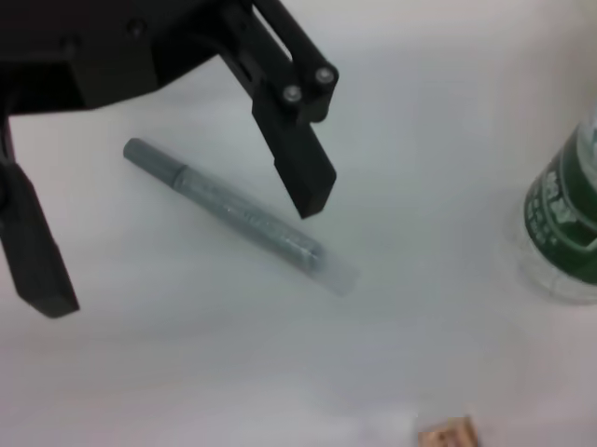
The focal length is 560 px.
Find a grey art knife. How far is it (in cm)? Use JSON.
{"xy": [234, 214], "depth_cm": 26.3}
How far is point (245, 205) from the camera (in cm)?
26.5
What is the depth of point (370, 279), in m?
0.26
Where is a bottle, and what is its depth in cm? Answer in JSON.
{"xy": [564, 224], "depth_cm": 21.3}
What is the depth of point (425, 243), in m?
0.27
